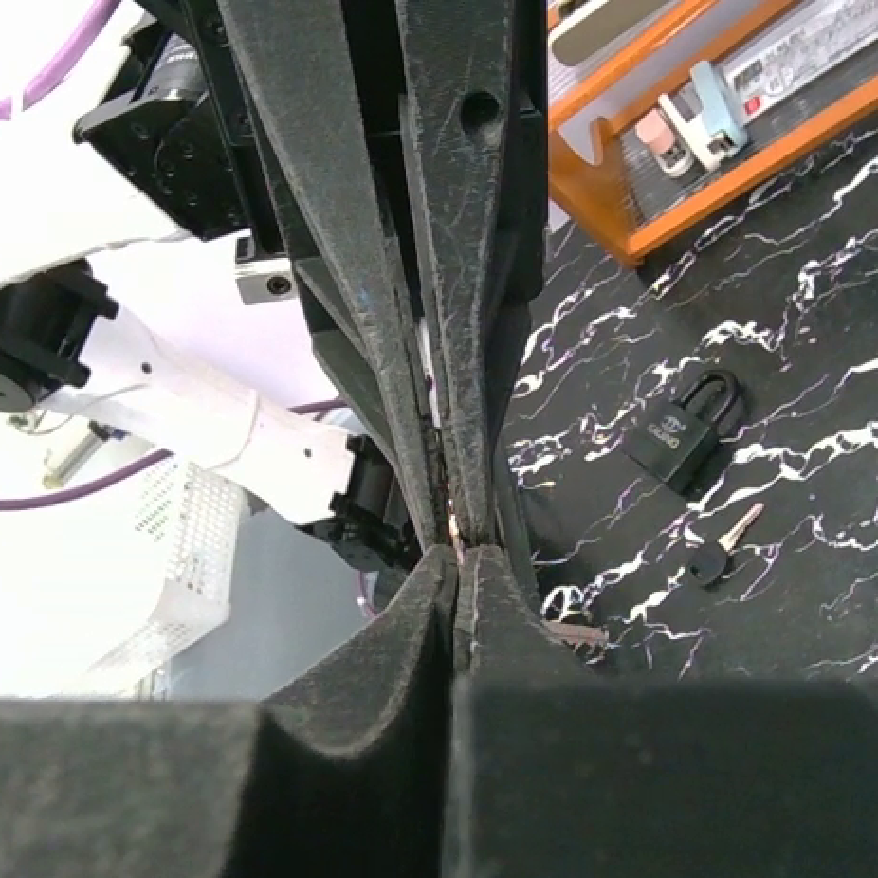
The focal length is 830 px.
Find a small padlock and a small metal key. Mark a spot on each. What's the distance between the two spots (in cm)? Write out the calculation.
Small padlock: pixel (672, 440), depth: about 55.1 cm
Small metal key: pixel (712, 558), depth: about 51.5 cm
Difference in the image plane: about 7.7 cm
Depth difference = 55.1 - 51.5 = 3.6 cm
Straight-line distance = sqrt(difference in the image plane^2 + depth difference^2) = sqrt(7.7^2 + 3.6^2) = 8.5 cm
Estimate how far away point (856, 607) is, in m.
0.444
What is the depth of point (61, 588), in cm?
124.4
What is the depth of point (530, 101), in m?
0.181
